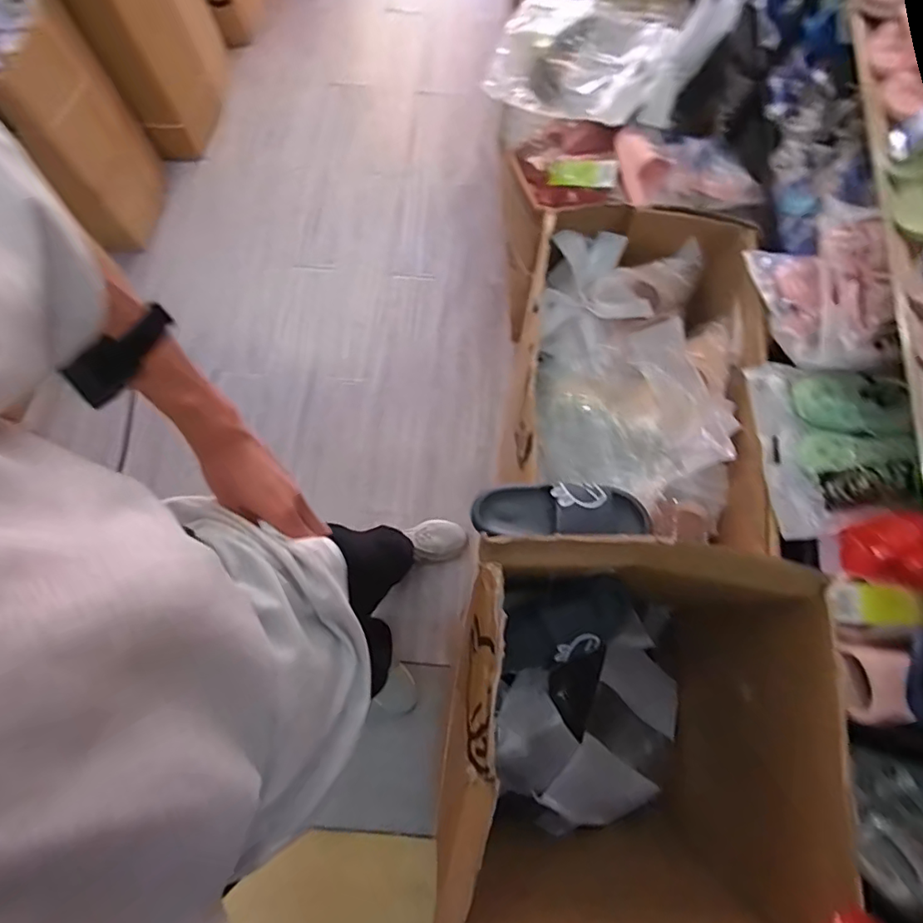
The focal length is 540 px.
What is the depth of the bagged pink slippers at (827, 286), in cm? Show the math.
Edge pixels: (830, 197), (830, 370)
Physical span ≈ 28.7 cm
Span in the image = 370 - 197 = 173 px
Depth = focal length × physical span / span in the image = 540 × 28.7 / 173 = 89.6 cm
